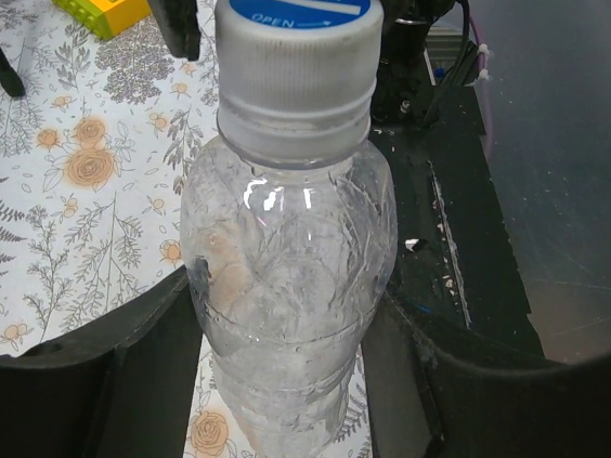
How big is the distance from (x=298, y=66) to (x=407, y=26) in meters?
0.388

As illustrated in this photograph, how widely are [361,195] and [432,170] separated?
33.9 cm

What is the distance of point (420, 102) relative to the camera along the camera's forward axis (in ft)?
1.419

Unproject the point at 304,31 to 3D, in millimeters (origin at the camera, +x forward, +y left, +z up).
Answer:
(65, 0, 31)

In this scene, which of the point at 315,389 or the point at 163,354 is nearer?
the point at 163,354

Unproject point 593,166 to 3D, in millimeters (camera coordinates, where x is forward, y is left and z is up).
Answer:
(427, -284, 62)

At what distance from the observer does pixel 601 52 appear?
498 millimetres

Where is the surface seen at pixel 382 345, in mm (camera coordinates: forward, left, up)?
(105, -19, -29)

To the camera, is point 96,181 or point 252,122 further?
point 96,181

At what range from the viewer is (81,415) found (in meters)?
0.058

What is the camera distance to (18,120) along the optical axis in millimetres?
394

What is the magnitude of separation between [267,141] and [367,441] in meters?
0.286

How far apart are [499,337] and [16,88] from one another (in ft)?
1.620

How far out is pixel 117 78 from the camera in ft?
1.393

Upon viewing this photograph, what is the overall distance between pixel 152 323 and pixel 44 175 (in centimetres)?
35.4

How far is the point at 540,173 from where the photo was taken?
0.417 metres

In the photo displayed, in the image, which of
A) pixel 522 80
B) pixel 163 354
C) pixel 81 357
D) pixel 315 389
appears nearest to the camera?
pixel 81 357

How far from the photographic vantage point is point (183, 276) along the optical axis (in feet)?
0.409

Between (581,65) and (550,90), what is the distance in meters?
0.061

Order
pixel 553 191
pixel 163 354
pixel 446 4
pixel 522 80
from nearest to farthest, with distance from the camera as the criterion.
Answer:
pixel 163 354 → pixel 446 4 → pixel 553 191 → pixel 522 80

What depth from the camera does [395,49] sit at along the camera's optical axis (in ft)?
1.410

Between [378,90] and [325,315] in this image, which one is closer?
[325,315]

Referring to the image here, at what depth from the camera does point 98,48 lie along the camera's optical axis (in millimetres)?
440
